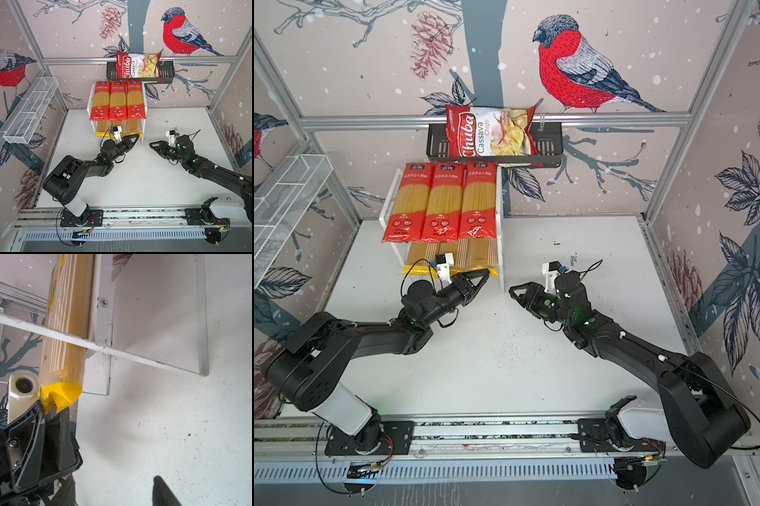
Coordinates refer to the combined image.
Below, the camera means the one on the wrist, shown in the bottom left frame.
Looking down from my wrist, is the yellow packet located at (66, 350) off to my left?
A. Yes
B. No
A
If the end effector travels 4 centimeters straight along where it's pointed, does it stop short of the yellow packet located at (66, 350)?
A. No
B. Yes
B
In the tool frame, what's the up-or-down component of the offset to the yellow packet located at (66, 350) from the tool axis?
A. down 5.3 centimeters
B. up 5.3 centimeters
B
